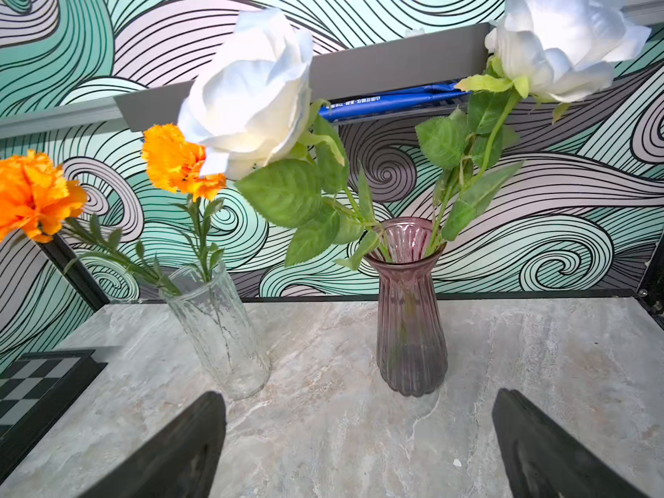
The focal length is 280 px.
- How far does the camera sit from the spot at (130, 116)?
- 13.3 inches.
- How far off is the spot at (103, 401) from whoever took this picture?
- 19.3 inches.
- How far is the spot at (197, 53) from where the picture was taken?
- 17.1 inches.
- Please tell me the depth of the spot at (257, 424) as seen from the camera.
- 15.8 inches.
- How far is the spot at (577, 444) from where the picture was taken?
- 2.6 inches.
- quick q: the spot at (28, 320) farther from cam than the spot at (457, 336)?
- Yes.
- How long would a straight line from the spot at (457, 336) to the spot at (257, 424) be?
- 12.6 inches.
